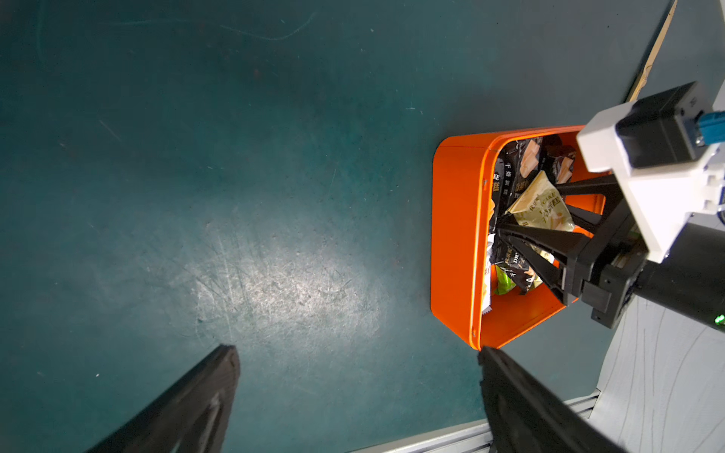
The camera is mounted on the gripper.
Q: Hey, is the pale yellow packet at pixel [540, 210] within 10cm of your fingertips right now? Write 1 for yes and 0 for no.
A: 0
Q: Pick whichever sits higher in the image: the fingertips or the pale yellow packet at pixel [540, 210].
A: the pale yellow packet at pixel [540, 210]
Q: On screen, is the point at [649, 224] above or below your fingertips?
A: above
